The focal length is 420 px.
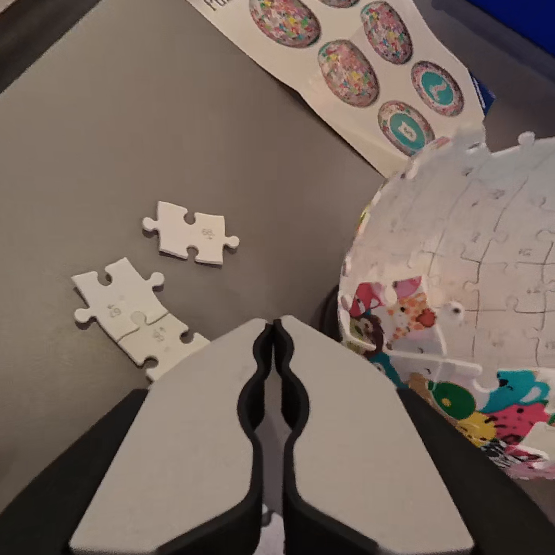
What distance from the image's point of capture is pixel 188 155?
21.6 centimetres

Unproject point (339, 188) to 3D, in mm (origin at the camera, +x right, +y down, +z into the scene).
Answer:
(35, -47, 247)

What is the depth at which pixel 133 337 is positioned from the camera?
166mm

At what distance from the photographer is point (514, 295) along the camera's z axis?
0.650 feet

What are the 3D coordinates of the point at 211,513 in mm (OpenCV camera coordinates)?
(-11, 38, 62)

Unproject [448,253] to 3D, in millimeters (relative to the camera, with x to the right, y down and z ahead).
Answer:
(79, -9, 199)

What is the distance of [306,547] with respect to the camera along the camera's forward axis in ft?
0.212

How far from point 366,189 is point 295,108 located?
61 millimetres

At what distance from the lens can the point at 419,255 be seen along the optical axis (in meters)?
0.195

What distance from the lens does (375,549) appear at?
57 mm

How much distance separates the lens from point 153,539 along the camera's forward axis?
0.058 meters

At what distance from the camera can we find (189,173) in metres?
0.213

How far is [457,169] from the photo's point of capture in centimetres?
17.7
